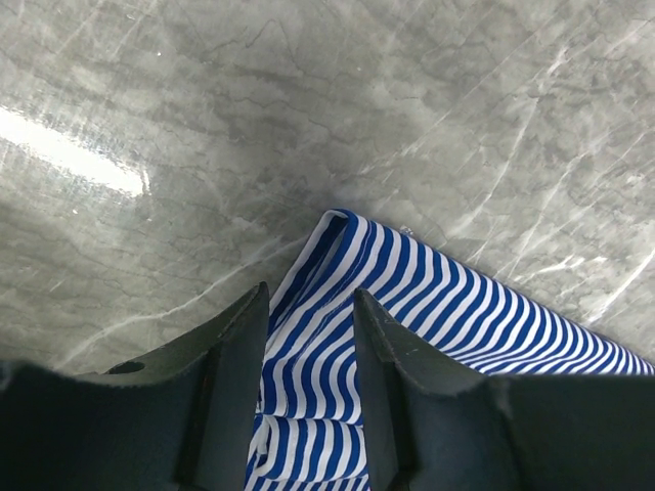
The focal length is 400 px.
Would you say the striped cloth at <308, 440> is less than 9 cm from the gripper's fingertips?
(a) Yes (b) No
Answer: a
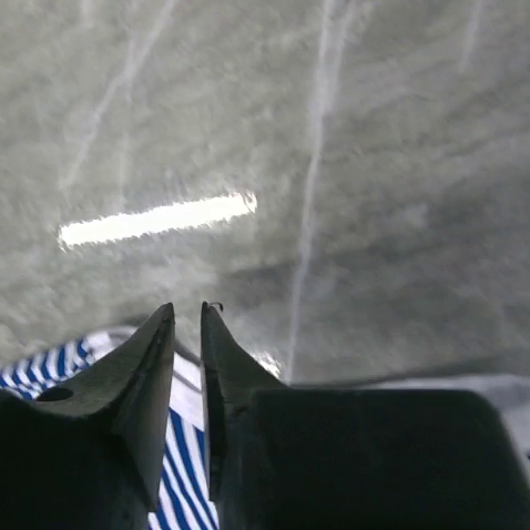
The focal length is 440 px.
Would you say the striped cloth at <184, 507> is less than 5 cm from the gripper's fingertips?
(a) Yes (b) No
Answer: b
